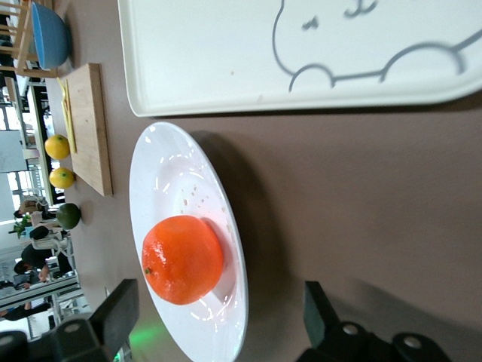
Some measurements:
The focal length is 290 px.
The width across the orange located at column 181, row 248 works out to 6.5 centimetres.
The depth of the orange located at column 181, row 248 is 22.7 centimetres.
